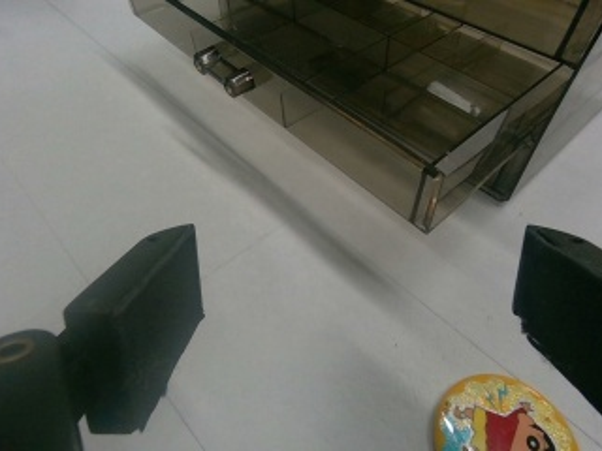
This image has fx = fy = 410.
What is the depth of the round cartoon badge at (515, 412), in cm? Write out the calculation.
Actual span ≈ 3.9 cm
Endpoints: (439, 412), (557, 412)
Span in pixels = 557 - 439 = 118 px
Distance from the camera = focal length × actual span / span in pixels = 410 × 3.9 / 118 = 13.6 cm
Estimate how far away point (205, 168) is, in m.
0.21
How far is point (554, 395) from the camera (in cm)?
14.2
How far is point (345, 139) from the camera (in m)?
0.15
